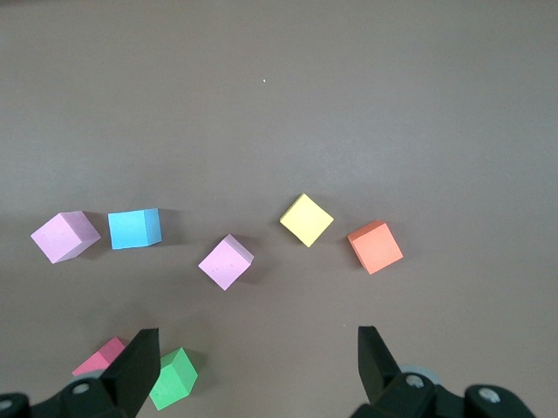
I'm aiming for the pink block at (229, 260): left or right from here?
left
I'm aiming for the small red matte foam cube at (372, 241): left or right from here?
right
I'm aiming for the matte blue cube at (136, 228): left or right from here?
left
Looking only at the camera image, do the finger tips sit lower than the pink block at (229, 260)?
yes
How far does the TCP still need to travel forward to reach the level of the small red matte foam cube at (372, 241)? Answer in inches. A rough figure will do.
14in
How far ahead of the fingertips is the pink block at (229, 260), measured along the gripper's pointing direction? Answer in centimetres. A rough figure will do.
37cm
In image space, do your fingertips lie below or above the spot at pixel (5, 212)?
below
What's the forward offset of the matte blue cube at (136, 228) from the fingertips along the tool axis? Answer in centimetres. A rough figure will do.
37cm
